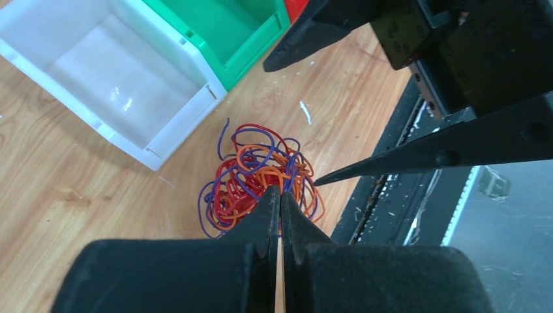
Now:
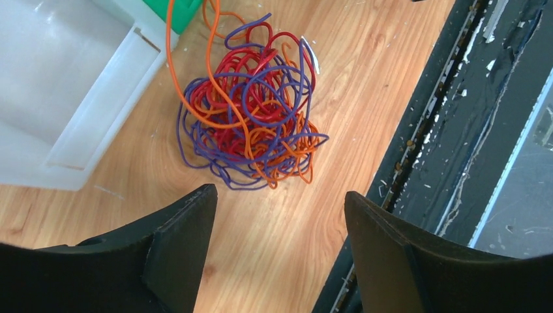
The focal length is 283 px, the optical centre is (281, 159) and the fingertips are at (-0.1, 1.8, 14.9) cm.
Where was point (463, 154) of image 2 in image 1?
[420, 193]
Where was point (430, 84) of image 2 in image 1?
[392, 141]
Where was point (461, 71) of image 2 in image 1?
[413, 133]
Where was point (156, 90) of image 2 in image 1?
[207, 124]
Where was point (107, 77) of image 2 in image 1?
[182, 114]
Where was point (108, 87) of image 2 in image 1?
[182, 118]
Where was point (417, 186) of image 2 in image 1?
[383, 212]
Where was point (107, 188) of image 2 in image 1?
[166, 179]
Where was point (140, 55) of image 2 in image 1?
[205, 100]
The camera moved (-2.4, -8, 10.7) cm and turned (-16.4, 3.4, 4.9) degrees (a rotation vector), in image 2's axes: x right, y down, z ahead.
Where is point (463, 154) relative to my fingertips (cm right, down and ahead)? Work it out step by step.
In image 1: (420, 193)
Lens distortion: small
Corrected for the turn = (420, 193) rotated by (16.4, -3.4, -4.9) degrees = (400, 100)
Disparity in x = 400 − 463 = -63 px
Pixels from centre = 400 − 281 = 119 px
Depth = (focal length × move right − pixels from centre × move ahead) / disparity = (283 × (-2.4) − 119 × 10.7) / (-63) = (-679.2 − 1273.3) / (-63) = -1952.5 / (-63) = 31.0 cm
Right of the camera ≈ 20.2 cm
Down from the camera ≈ -0.6 cm
From the fingertips = (right, down, depth) − fingertips = (20.2, -0.6, 31.0) − (-0.1, 1.8, 14.9) = (20.3, -2.4, 16.1) cm
If I closed now, would that point be between the fingertips? no
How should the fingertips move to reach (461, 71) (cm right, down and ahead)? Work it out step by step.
In image 1: (413, 133)
Lens distortion: small
Corrected for the turn = (413, 133) rotated by (16.4, -3.4, -4.9) degrees = (396, 37)
Disparity in x = 396 − 461 = -65 px
Pixels from centre = 396 − 281 = 115 px
Depth = (focal length × move right − pixels from centre × move ahead) / disparity = (283 × (-2.4) − 115 × 10.7) / (-65) = (-679.2 − 1230.5) / (-65) = -1909.7 / (-65) = 29.4 cm
Right of the camera ≈ 19.0 cm
Down from the camera ≈ -9.3 cm
From the fingertips = (right, down, depth) − fingertips = (19.0, -9.3, 29.4) − (-0.1, 1.8, 14.9) = (19.1, -11.1, 14.5) cm
If I closed now, would that point be between the fingertips? no
